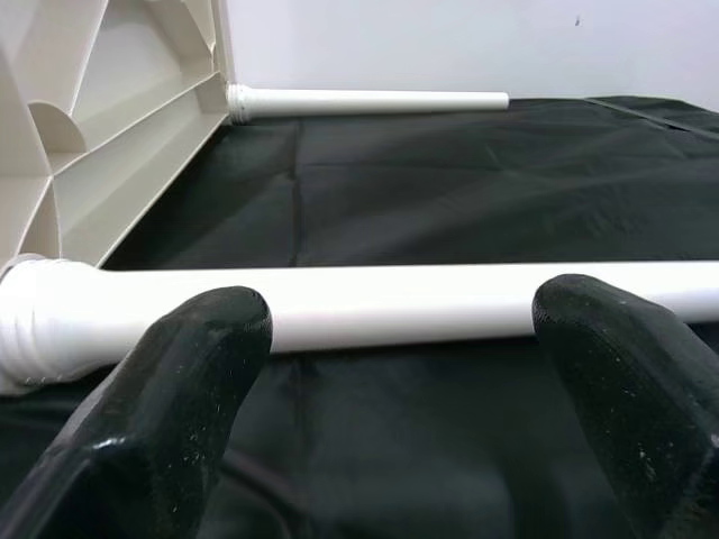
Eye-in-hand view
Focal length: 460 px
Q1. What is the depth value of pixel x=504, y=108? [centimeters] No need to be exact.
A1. 66 centimetres.

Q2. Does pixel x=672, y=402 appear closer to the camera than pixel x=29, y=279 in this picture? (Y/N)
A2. Y.

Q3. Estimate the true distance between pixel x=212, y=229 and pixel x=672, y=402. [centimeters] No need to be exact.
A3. 29 centimetres.

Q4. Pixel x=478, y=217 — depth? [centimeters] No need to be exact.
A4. 32 centimetres.

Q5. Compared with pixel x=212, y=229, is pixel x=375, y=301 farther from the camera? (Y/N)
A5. N.

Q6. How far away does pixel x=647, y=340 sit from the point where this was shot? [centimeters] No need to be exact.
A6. 7 centimetres.

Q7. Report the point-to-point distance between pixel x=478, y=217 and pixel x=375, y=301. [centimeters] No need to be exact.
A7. 16 centimetres.

